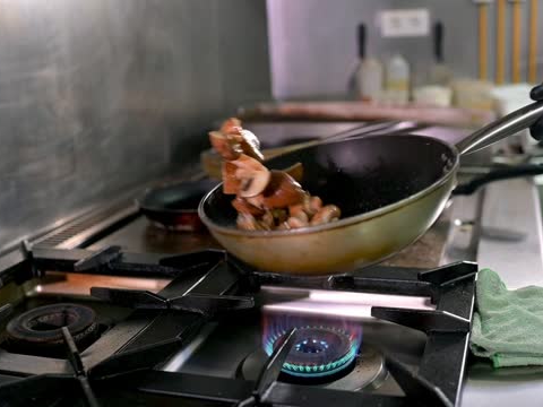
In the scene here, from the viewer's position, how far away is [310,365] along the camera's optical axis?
0.65 metres

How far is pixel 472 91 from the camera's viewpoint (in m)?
1.90

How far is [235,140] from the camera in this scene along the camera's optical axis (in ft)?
2.41

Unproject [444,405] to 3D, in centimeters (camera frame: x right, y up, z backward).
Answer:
(13, -15, -53)

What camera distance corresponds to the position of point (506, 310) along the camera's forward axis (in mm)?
694

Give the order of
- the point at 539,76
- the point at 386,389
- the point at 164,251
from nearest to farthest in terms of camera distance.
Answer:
the point at 386,389 < the point at 164,251 < the point at 539,76

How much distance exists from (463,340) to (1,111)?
2.10 feet

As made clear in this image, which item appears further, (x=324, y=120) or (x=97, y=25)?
(x=324, y=120)

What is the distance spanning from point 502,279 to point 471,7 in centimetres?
152

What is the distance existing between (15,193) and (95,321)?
0.29 meters

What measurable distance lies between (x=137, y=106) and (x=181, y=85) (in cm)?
18

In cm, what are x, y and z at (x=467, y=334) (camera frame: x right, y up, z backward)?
(18, -12, -65)

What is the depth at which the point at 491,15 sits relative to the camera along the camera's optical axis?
2.14 metres

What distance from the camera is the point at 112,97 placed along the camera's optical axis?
1203 mm

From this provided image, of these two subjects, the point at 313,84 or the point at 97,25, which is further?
the point at 313,84

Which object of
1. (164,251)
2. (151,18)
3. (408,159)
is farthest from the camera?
(151,18)

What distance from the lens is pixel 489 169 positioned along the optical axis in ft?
4.28

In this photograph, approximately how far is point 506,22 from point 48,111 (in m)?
1.54

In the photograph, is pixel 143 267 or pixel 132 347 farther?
pixel 143 267

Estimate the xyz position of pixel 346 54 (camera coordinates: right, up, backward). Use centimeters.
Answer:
(23, 45, -222)

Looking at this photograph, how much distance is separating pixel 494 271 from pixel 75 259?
497 millimetres

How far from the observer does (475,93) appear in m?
1.89

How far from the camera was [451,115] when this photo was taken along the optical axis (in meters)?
1.45
